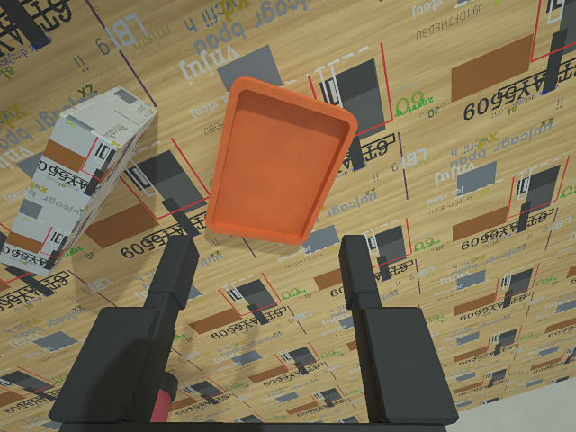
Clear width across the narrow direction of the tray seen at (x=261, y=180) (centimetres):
8.3
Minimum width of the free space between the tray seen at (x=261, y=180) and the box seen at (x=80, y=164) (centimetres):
4.4
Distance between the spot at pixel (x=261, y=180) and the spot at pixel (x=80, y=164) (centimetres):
12.1
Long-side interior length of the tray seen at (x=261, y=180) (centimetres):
11.5
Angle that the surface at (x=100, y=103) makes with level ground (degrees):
90
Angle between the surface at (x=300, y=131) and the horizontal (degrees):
0
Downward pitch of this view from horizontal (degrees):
54
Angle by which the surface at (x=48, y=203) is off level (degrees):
0
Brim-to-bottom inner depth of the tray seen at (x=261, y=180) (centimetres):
0.9
